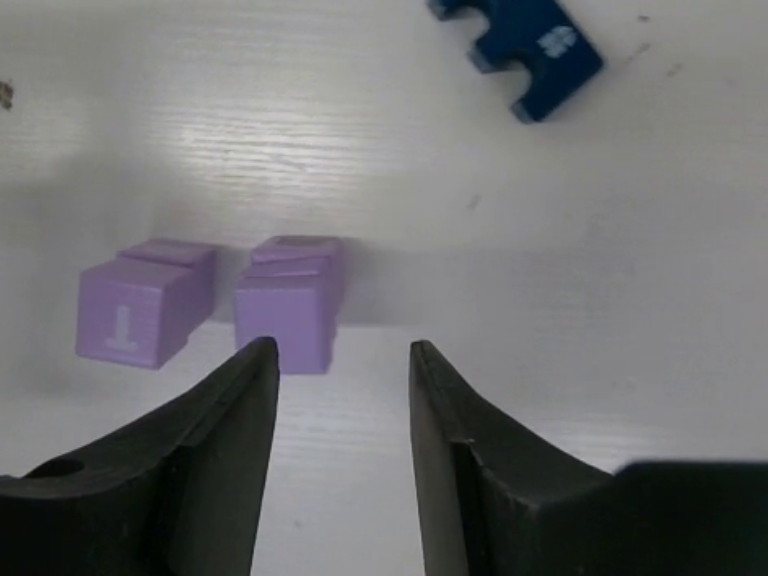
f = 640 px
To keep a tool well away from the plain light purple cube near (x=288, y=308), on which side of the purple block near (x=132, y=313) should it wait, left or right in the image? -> left
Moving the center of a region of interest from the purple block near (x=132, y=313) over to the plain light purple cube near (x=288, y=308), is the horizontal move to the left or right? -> right
